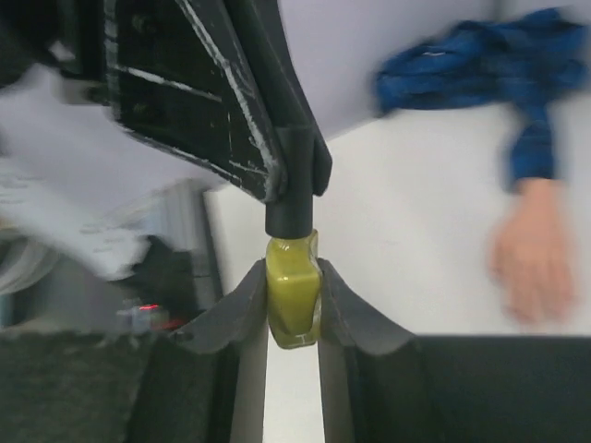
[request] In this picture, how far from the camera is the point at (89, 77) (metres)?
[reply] Maybe 0.137 metres.
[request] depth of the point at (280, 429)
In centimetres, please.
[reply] Roughly 44.0 centimetres.
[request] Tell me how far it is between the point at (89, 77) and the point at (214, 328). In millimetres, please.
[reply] About 116 millimetres.
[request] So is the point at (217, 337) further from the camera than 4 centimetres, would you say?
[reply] Yes.
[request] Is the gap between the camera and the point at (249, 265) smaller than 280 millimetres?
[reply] No.
